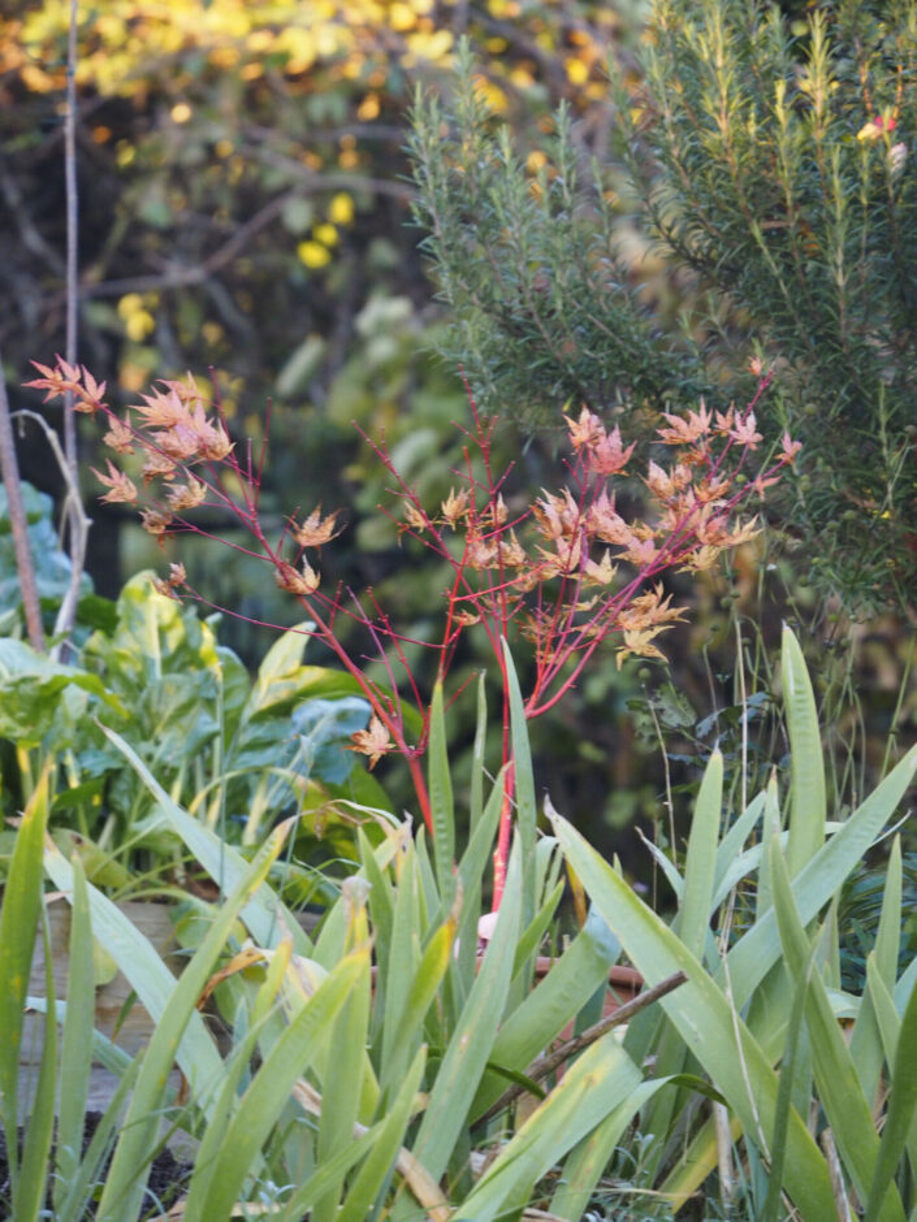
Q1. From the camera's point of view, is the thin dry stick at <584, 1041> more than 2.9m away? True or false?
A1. false

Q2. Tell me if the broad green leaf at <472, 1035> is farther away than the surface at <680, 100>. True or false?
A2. false

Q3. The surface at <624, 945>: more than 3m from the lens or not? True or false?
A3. false

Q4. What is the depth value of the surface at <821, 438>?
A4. roughly 2.17m

